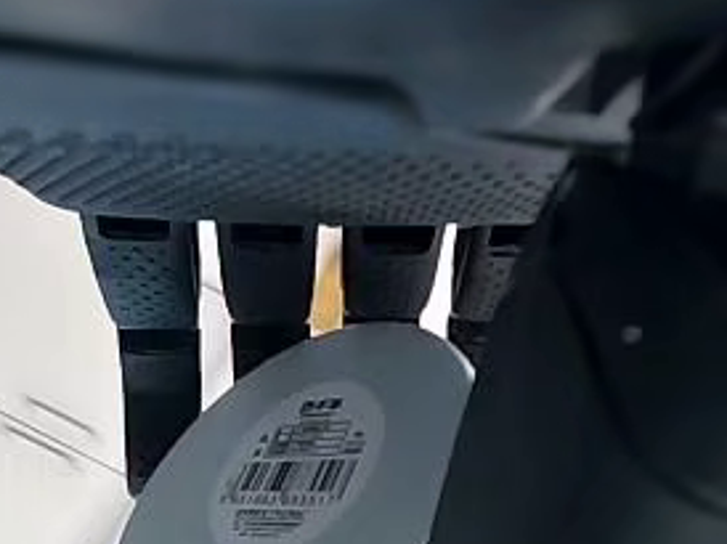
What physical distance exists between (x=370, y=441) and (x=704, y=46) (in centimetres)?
7.7

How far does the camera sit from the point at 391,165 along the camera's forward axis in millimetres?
95

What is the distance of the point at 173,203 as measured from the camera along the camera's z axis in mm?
107

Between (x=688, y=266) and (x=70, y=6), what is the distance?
0.04 m

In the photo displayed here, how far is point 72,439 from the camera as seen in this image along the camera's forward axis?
127.0 centimetres

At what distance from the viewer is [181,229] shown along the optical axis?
135mm

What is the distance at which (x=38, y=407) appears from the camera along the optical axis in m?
1.28

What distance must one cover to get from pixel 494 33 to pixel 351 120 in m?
0.01

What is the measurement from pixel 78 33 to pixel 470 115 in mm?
25

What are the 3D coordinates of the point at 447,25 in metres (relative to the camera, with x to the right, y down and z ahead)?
(0.005, -0.013, 0.049)

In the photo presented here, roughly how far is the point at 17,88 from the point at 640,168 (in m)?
0.04

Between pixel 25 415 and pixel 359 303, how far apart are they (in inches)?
50.10

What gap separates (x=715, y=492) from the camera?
4.3 centimetres

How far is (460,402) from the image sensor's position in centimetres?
11.5

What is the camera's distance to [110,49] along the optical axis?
5.1 centimetres

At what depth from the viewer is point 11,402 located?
127.5 centimetres

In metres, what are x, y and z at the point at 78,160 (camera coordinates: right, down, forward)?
(-0.032, -0.012, 0.094)

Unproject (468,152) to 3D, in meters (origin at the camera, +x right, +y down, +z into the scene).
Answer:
(0.011, -0.012, 0.091)
